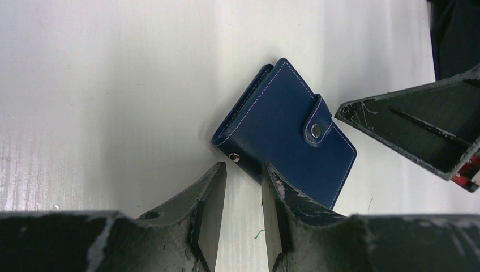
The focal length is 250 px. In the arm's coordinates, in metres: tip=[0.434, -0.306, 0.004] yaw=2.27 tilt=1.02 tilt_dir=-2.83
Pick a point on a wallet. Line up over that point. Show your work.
Wallet: at (279, 130)
Where the gripper would land: (240, 167)
Gap right in the image ≈ 0.023 m
Gap up in the image ≈ 0.023 m
Image right, in the arm's axes = (cos(yaw), sin(yaw)) = (cos(2.27), sin(2.27)) = (-0.644, 0.765)
Image up, in the arm's axes = (-sin(yaw), cos(yaw)) = (-0.765, -0.644)
Move = gap right × image right + gap up × image up = 0.023 × (-0.644, 0.765) + 0.023 × (-0.765, -0.644) = (-0.032, 0.003) m
Target = tip + move = (0.434, -0.306) + (-0.032, 0.003) = (0.402, -0.303) m
Distance to move = √((-0.032)² + 0.003²) = 0.032 m
Lined up before moving (within 0.02 m)? 0.032 ≥ 0.02, so no
